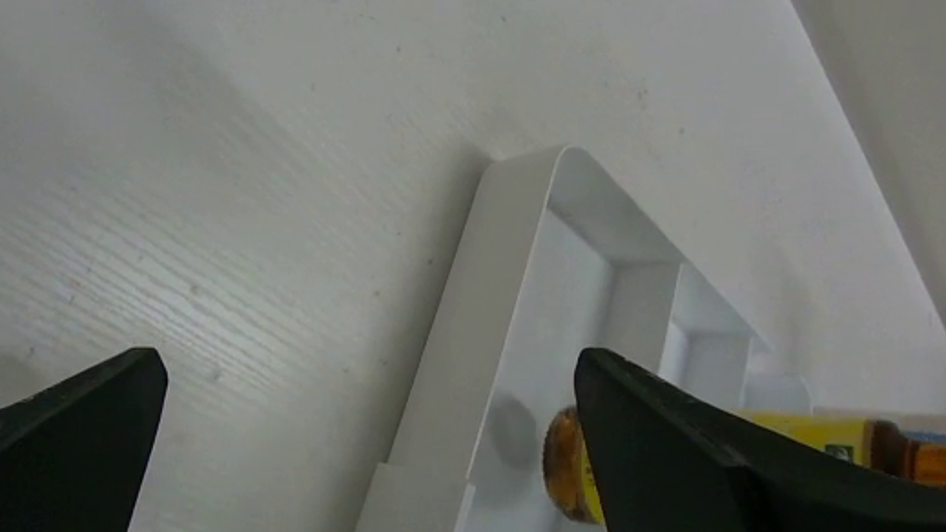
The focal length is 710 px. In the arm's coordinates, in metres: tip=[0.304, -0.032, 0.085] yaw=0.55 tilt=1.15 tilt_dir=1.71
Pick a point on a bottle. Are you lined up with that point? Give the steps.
Bottle: at (874, 445)
Where the gripper would land, going straight down: (202, 366)
Gap right in the picture ≈ 0.126 m
Gap up in the picture ≈ -0.021 m
Picture right, in the arm's axes = (cos(yaw), sin(yaw)) = (cos(0.55), sin(0.55)) = (0.853, 0.523)
Picture up, in the arm's axes = (-sin(yaw), cos(yaw)) = (-0.523, 0.853)
Move = gap right × picture right + gap up × picture up = 0.126 × (0.853, 0.523) + (-0.021) × (-0.523, 0.853) = (0.118, 0.048) m
New position = tip + move = (0.304, -0.032) + (0.118, 0.048) = (0.422, 0.016) m
Distance to move = √(0.118² + 0.048²) = 0.127 m
Lined up (within 0.02 m)? 0.127 ≥ 0.02, so no
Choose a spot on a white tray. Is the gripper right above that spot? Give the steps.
White tray: at (562, 268)
Where the gripper would land, going straight down: (202, 366)
Gap right in the picture ≈ 0.167 m
Gap up in the picture ≈ 0.043 m
Picture right, in the arm's axes = (cos(yaw), sin(yaw)) = (cos(0.55), sin(0.55)) = (0.853, 0.523)
Picture up, in the arm's axes = (-sin(yaw), cos(yaw)) = (-0.523, 0.853)
Move = gap right × picture right + gap up × picture up = 0.167 × (0.853, 0.523) + 0.043 × (-0.523, 0.853) = (0.120, 0.124) m
New position = tip + move = (0.304, -0.032) + (0.120, 0.124) = (0.424, 0.092) m
Distance to move = √(0.120² + 0.124²) = 0.173 m
Lined up (within 0.02 m)? 0.173 ≥ 0.02, so no
